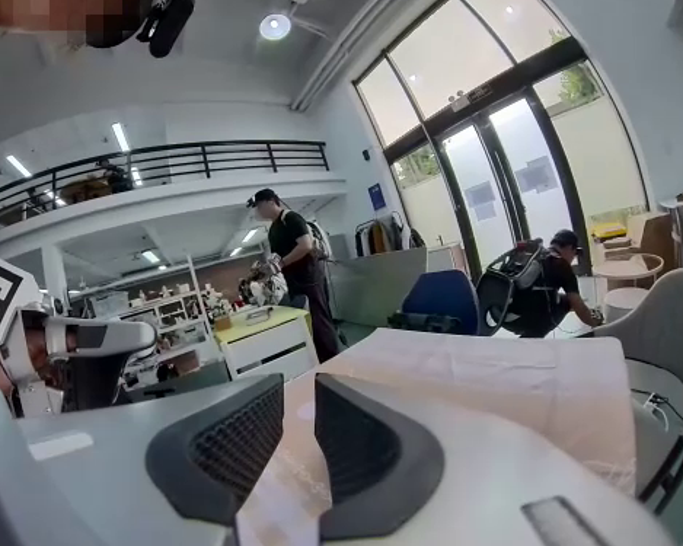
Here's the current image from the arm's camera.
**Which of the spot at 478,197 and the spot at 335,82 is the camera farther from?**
spot at 335,82

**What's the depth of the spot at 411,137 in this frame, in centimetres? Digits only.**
341

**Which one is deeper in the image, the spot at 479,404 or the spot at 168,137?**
spot at 168,137

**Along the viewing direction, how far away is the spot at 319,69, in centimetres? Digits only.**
339

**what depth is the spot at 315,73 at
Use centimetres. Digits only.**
349

